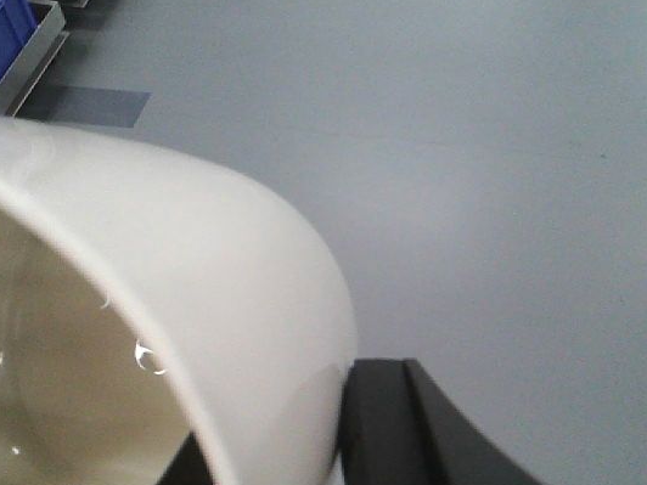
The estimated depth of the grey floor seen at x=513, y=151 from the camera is 155.6 centimetres.
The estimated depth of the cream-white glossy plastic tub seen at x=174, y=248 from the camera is 8.8 centimetres.
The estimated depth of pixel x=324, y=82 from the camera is 174.6 centimetres.
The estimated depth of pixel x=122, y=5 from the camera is 210.1 centimetres.
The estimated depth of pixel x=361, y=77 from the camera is 175.7 centimetres.
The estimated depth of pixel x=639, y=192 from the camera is 144.1 centimetres.
